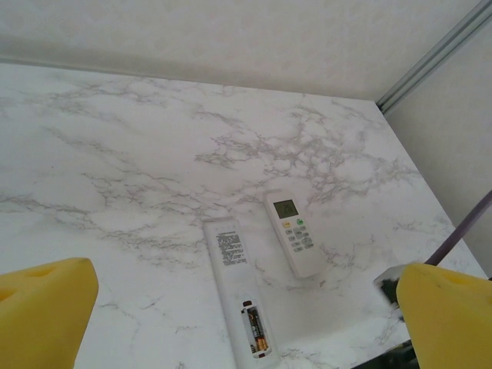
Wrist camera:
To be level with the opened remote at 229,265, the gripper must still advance 8.0 in.
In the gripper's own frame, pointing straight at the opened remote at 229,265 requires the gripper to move down.
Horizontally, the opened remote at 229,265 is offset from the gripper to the left.
